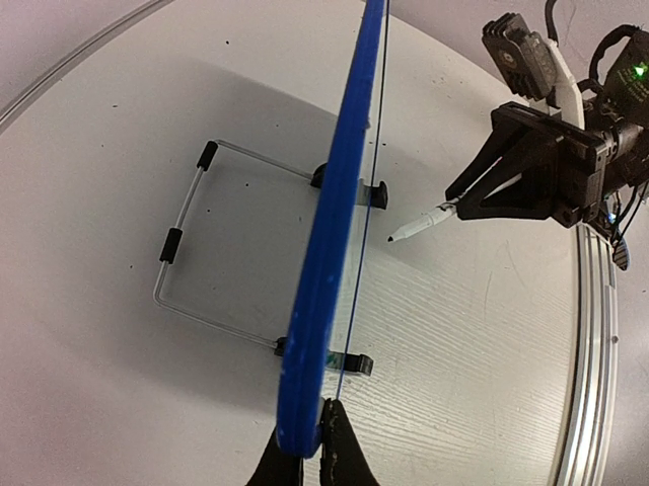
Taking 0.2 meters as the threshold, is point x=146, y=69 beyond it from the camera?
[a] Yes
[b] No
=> a
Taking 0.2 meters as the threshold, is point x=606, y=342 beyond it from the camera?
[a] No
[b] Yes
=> b
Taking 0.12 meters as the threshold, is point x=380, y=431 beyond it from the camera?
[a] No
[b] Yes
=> b
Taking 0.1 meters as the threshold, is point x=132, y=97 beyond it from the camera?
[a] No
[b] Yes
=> b
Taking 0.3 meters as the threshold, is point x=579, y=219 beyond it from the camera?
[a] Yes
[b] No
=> b
